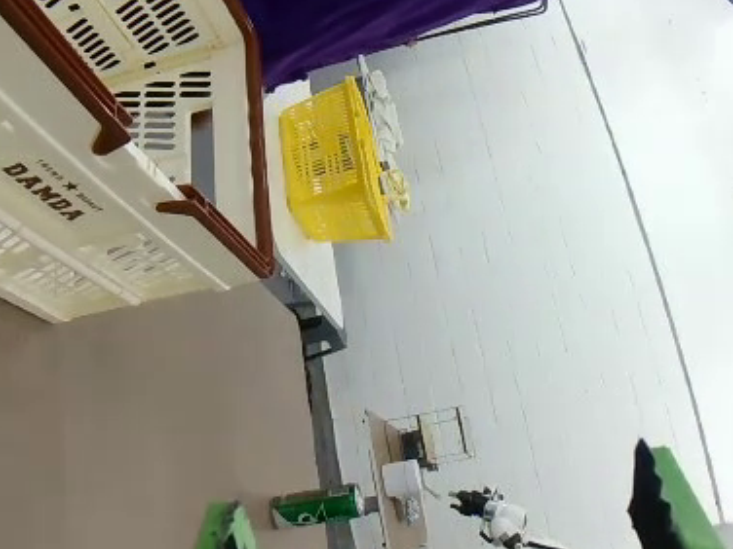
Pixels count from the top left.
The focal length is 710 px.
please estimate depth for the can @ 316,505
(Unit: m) 1.03 metres.
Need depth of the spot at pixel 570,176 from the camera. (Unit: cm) 439 centimetres.
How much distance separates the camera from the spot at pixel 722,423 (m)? 3.72 metres.
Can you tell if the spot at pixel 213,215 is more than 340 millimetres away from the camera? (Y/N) Y.
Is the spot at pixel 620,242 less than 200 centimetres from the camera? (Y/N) N.
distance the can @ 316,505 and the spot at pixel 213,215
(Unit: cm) 70 centimetres.
